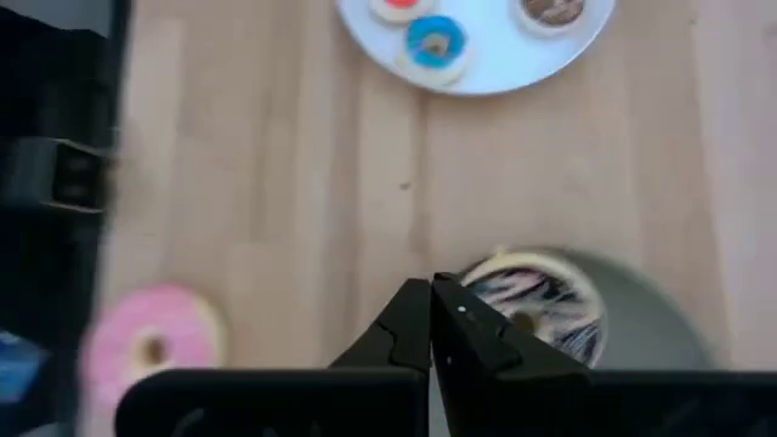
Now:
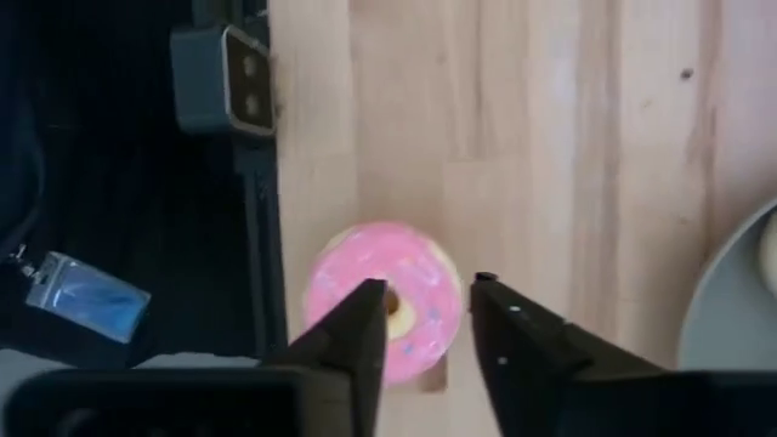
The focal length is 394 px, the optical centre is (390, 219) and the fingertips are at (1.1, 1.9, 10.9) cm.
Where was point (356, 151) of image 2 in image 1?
[164, 230]
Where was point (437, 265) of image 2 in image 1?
[196, 319]
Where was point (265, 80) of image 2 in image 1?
[99, 175]
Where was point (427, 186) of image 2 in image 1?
[215, 261]
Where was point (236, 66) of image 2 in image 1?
[63, 164]
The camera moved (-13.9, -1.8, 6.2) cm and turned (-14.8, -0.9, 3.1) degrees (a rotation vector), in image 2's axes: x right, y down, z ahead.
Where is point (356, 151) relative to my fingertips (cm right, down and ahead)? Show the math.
Same point in image 1: (164, 230)
Lens distortion: small
Corrected for the turn = (164, 230) rotated by (14.8, 0.9, -3.1) degrees = (165, 139)
Shift in x = 165 - 356 = -191 px
Pixels from centre = 165 - 390 = -225 px
Depth = (focal length × move right - pixels from centre × move ahead) / shift = (394 × (-13.9) - (-225) × 6.2) / (-191) = (-5476.6 - (-1395)) / (-191) = -4081.6 / (-191) = 21.4 cm
Right of the camera = (x - centre x) × depth / focal length = (356 - 390) × 21.4 / 394 = -1.8 cm
Down from the camera = (y - centre y) × depth / focal length = (151 - 219) × 21.4 / 394 = -3.7 cm
From the fingertips = (right, down, depth) - fingertips = (-1.8, -3.7, 21.4) - (1.1, 1.9, 10.9) = (-2.9, -5.6, 10.5) cm
If I closed now, would that point be between the fingertips? no
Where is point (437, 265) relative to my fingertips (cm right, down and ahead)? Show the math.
Same point in image 1: (196, 319)
Lens distortion: small
Corrected for the turn = (196, 319) rotated by (14.8, 0.9, -3.1) degrees = (213, 225)
Shift in x = 213 - 437 = -224 px
Pixels from centre = 213 - 390 = -177 px
Depth = (focal length × move right - pixels from centre × move ahead) / shift = (394 × (-13.9) - (-177) × 6.2) / (-224) = (-5476.6 - (-1097.4)) / (-224) = -4379.2 / (-224) = 19.6 cm
Right of the camera = (x - centre x) × depth / focal length = (437 - 390) × 19.6 / 394 = 2.3 cm
Down from the camera = (y - centre y) × depth / focal length = (265 - 219) × 19.6 / 394 = 2.3 cm
From the fingertips = (right, down, depth) - fingertips = (2.3, 2.3, 19.6) - (1.1, 1.9, 10.9) = (1.2, 0.4, 8.7) cm
If I closed now, would that point be between the fingertips? no
